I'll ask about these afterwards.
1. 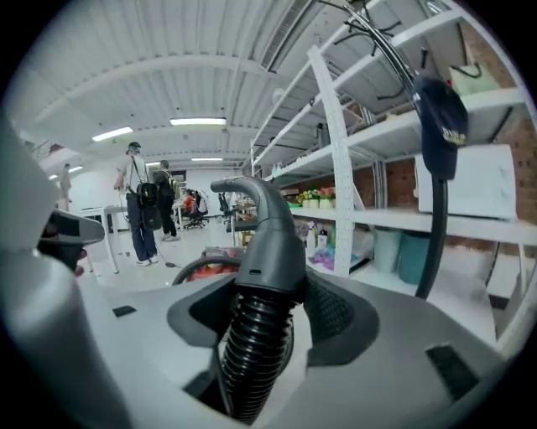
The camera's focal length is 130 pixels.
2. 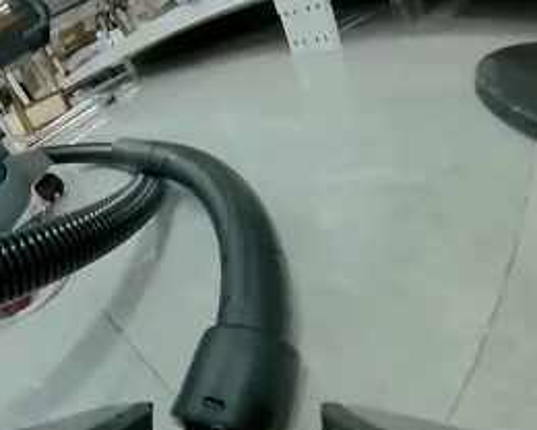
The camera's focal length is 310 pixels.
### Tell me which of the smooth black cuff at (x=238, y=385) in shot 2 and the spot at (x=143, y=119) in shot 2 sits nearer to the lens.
smooth black cuff at (x=238, y=385) in shot 2

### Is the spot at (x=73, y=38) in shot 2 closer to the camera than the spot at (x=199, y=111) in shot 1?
yes

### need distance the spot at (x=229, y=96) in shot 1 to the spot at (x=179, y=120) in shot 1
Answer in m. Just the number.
1.16

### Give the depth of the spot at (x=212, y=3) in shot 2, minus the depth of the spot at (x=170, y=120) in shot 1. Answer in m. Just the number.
-1.28

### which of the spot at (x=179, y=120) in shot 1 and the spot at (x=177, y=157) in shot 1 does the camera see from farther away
spot at (x=177, y=157) in shot 1

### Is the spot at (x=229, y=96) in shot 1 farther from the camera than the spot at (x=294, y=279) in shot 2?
yes

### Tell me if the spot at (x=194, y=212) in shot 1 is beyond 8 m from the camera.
no

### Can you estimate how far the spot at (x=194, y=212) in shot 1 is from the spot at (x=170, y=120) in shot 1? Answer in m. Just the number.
2.55

